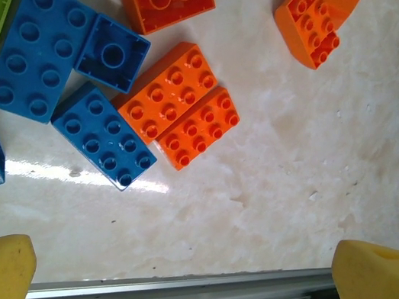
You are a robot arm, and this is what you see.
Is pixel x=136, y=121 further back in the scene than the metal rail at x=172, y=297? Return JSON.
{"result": false}
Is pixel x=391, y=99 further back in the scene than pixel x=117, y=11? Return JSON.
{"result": true}
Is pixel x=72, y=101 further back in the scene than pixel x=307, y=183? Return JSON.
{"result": false}
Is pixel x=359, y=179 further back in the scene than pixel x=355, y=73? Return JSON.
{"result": true}
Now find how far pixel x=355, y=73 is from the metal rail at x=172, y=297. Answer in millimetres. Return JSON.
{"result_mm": 288}
